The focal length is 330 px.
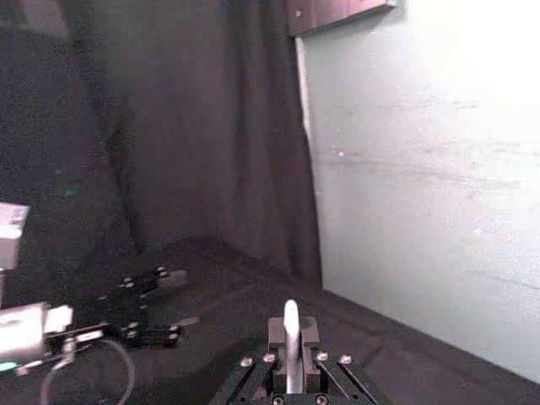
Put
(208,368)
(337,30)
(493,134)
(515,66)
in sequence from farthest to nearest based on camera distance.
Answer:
(337,30) > (493,134) > (515,66) > (208,368)

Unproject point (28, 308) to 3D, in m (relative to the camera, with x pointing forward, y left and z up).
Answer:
(0.330, 0.242, -0.106)

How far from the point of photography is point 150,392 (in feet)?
1.373

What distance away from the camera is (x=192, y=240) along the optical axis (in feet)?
2.642

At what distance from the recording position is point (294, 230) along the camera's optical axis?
0.903m

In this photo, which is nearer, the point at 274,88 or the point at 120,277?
the point at 120,277

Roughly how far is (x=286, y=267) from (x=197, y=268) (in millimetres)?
316

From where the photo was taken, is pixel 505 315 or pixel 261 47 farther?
pixel 261 47

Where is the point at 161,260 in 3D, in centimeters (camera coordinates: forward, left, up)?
(73.8, 24.1, -12.8)

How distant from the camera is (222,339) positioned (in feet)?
1.623

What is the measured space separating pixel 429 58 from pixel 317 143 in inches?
12.80

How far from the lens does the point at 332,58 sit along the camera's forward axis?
74.9 centimetres

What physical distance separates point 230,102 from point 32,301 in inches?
23.16

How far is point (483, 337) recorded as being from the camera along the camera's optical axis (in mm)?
682

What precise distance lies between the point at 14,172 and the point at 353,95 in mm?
698

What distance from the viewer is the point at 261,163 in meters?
0.832

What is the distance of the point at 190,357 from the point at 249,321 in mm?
104

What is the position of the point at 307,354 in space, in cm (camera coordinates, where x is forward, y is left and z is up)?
(13.3, -1.5, -6.1)

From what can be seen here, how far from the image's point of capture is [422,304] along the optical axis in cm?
76.7

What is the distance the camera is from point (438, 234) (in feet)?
2.262

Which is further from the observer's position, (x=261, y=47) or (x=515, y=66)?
(x=261, y=47)

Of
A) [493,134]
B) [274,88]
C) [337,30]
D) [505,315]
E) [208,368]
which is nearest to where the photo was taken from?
[208,368]

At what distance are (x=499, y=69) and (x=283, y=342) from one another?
1.972 feet
